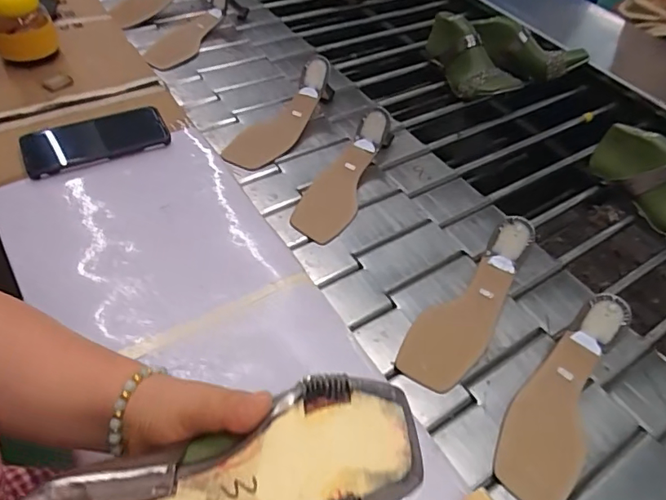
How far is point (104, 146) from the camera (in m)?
0.63
